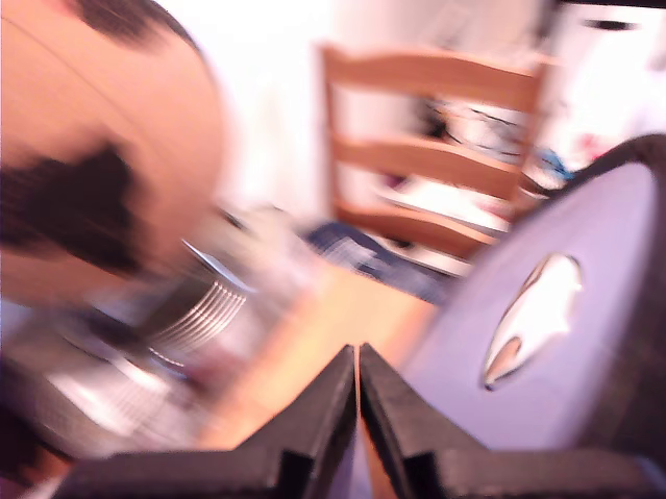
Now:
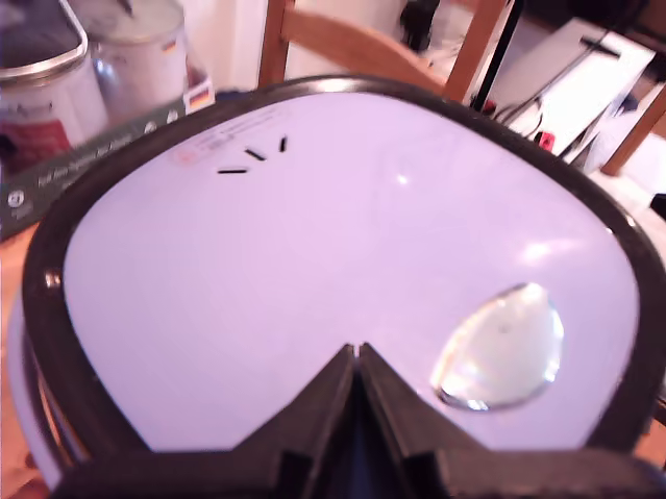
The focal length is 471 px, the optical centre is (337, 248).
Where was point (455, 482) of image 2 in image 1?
on the gripper
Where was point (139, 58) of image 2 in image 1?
[274, 275]
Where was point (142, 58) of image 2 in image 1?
[276, 274]
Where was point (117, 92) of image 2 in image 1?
[263, 305]
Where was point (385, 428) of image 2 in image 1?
on the gripper
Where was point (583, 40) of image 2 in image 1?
[593, 21]
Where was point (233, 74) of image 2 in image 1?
[307, 206]
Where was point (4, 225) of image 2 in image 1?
hidden
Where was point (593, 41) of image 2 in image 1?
[604, 18]
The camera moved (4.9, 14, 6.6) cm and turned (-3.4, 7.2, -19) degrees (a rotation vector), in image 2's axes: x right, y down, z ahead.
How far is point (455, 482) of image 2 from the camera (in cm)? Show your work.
Match in image 1: it moves with the camera, so can't triangulate
Estimated depth ≈ 5.3 cm
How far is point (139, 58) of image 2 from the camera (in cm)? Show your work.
Match in image 1: (274, 275)
Lens distortion: small
Corrected for the turn = (274, 275) rotated by (3.4, -7.2, 19) degrees = (213, 215)
Shift in y = 215 − 58 = 157 px
Pixels from centre = 215 − 248 = -33 px
Depth = (focal length × move down − pixels from centre × move ahead) / shift = (471 × 14 − (-33) × 6.6) / 157 = (6594 − (-217.8)) / 157 = 6811.8 / 157 = 43.4 cm
